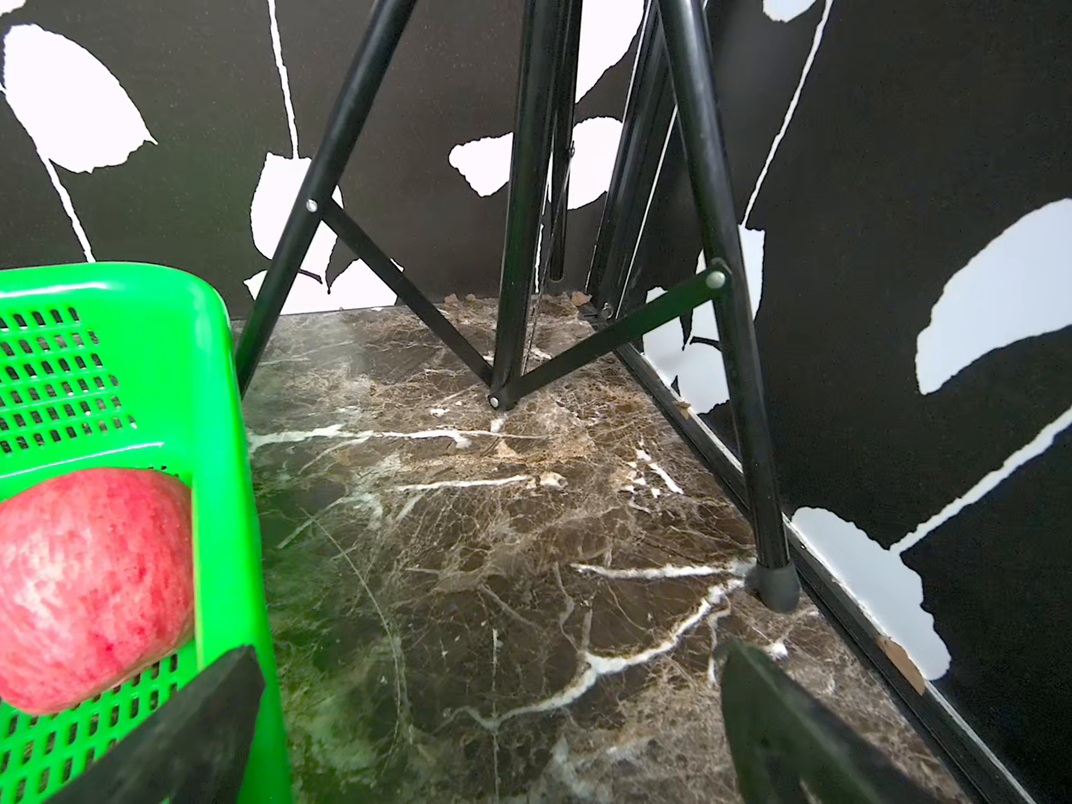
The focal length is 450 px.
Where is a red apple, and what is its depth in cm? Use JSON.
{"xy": [66, 573], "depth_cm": 14.0}
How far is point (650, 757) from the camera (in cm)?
18.1
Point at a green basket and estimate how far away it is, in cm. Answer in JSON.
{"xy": [26, 375], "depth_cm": 23.2}
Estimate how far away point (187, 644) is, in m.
0.19
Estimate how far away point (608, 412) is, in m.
0.33
